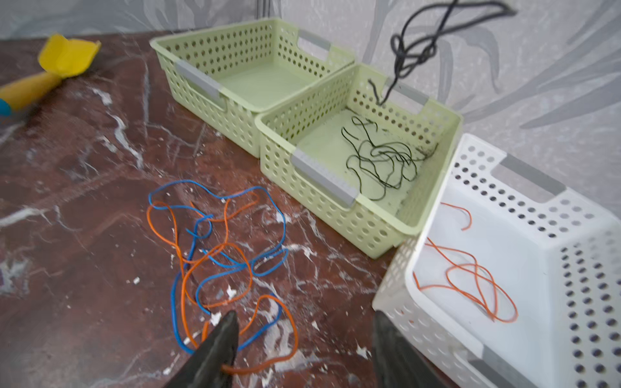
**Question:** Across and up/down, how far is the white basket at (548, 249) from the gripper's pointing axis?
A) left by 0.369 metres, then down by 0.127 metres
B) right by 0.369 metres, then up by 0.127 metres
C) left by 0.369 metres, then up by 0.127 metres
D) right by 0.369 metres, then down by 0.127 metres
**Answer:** D) right by 0.369 metres, then down by 0.127 metres

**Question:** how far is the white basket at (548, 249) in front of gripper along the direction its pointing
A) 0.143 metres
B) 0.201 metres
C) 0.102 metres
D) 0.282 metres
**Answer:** B) 0.201 metres

